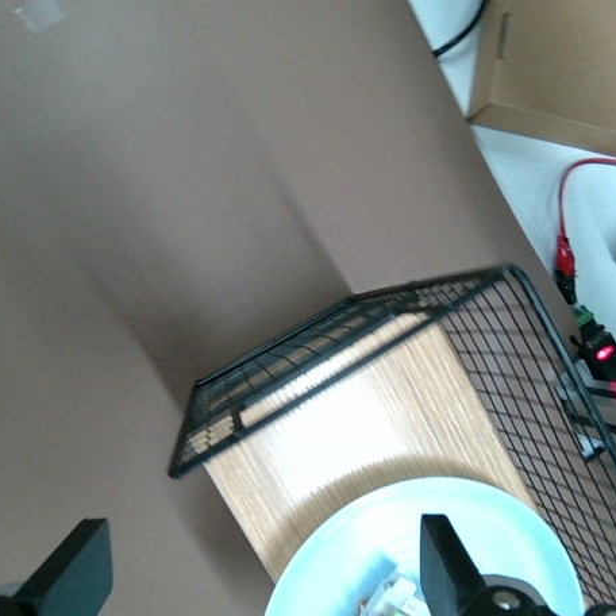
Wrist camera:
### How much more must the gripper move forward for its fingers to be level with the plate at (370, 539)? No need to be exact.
Approximately 0.12 metres

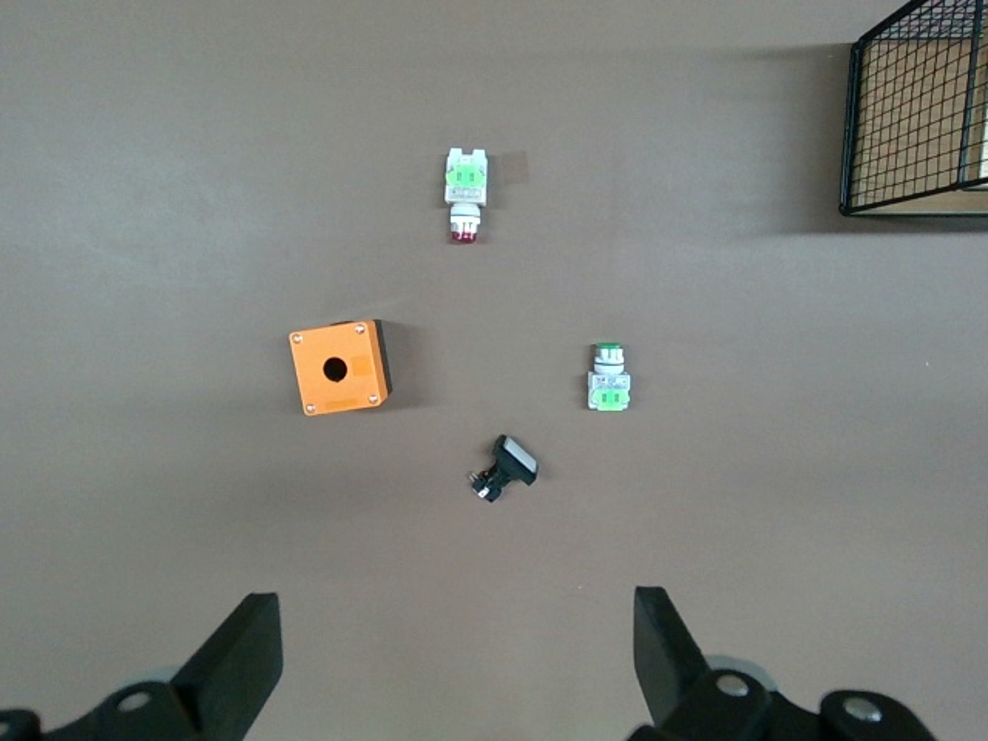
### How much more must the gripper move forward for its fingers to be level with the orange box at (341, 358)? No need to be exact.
Approximately 0.37 metres

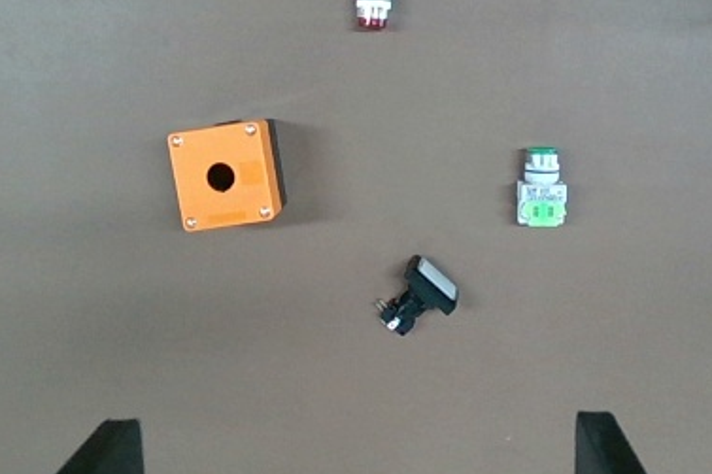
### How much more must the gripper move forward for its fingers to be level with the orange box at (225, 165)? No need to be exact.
Approximately 0.40 metres

